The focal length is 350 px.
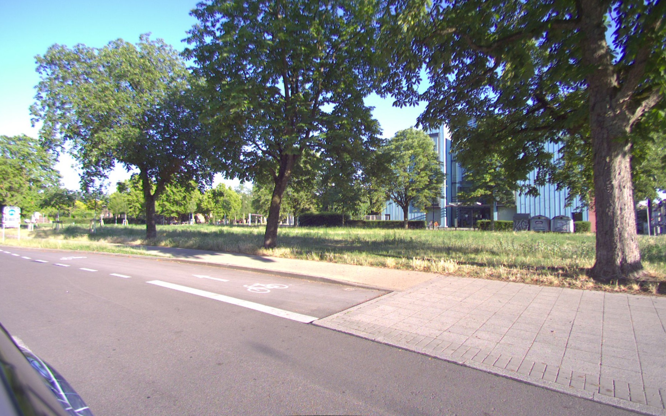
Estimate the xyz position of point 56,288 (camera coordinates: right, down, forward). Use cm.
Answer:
(-573, 168, 730)

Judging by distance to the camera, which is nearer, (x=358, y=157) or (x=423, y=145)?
(x=358, y=157)

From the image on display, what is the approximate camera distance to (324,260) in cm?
1034

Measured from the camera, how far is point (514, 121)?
11.4m

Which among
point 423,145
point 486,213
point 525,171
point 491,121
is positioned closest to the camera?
point 491,121

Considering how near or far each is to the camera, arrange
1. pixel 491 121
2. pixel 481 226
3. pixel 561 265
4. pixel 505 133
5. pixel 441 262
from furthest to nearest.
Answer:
pixel 481 226 → pixel 505 133 → pixel 491 121 → pixel 441 262 → pixel 561 265

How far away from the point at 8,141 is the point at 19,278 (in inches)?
1946

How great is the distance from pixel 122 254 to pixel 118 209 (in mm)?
71153

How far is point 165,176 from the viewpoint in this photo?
18.8 metres

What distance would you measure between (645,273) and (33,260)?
58.5ft

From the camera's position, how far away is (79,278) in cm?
851

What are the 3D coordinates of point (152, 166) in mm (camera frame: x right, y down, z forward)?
(-9523, -2148, 18797)

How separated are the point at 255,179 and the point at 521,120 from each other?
9605mm

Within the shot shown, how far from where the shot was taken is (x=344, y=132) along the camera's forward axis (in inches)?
402

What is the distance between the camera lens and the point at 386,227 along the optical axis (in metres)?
40.4

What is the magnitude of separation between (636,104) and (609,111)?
0.45m

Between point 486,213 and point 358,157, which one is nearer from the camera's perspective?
point 358,157

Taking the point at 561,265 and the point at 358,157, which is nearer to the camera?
the point at 561,265

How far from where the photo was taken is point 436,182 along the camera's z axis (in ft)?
108

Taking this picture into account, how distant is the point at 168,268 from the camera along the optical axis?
9967mm

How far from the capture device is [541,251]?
11111mm

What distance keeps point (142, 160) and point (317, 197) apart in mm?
33725

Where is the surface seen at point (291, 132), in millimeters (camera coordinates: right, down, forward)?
(-1137, -2293, 10975)
